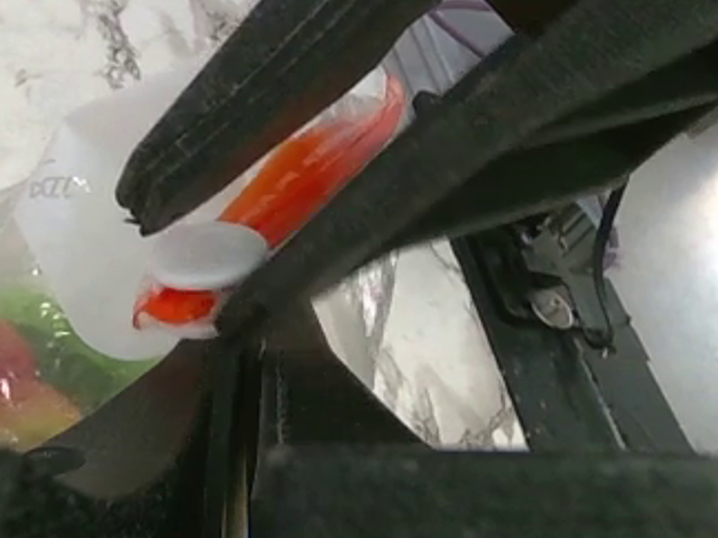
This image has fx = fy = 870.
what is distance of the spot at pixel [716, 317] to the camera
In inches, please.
25.0 in, roughly.
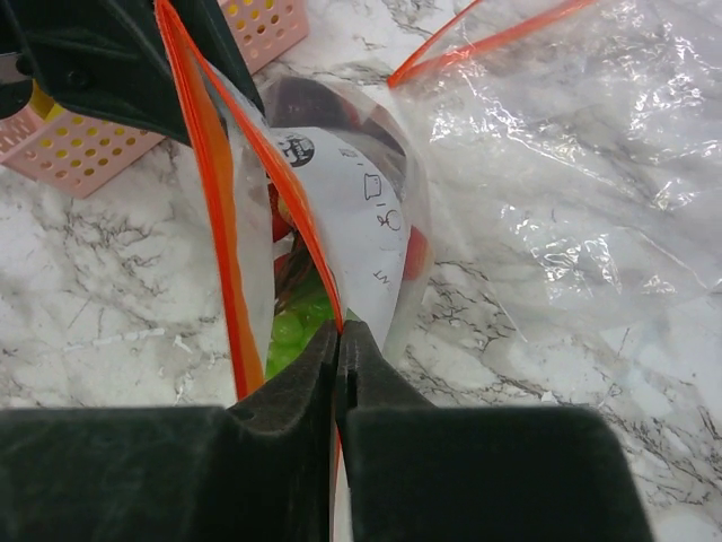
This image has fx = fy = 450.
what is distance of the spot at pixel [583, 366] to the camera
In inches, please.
11.8 in, roughly.
